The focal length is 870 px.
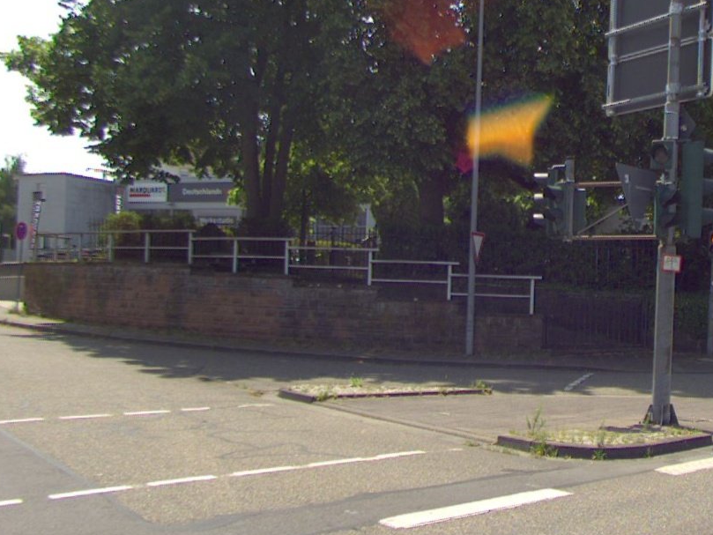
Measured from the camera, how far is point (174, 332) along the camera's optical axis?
2385 centimetres

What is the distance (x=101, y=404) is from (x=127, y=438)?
2.88m

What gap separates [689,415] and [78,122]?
79.3 ft

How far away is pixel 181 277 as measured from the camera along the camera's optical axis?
2395cm

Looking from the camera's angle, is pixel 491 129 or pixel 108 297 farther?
pixel 108 297

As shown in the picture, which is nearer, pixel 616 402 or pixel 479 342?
pixel 616 402

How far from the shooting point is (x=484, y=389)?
43.3ft

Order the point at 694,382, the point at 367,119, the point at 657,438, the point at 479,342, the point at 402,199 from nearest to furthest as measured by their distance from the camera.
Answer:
the point at 657,438 → the point at 694,382 → the point at 479,342 → the point at 367,119 → the point at 402,199

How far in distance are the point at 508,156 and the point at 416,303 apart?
4.95 meters

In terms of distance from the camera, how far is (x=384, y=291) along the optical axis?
24395 millimetres

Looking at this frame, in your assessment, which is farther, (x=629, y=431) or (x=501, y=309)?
(x=501, y=309)

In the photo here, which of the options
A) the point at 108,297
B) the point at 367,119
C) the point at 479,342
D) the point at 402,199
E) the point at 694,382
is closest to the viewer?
the point at 694,382

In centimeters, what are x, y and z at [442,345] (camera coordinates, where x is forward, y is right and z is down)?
(2068, 207, 177)

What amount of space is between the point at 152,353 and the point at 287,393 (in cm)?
720

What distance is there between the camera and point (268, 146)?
29926mm

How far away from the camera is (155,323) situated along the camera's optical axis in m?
24.5

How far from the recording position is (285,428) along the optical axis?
1007 centimetres

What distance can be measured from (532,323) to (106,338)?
10.7 metres

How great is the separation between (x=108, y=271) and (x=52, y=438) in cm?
1710

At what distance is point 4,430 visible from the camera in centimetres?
987

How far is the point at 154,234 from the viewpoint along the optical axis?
30.3 m

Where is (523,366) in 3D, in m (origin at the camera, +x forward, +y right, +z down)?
(18.67, 3.66, 2.07)

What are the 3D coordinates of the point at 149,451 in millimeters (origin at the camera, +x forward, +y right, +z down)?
(8641, -1914, 1683)
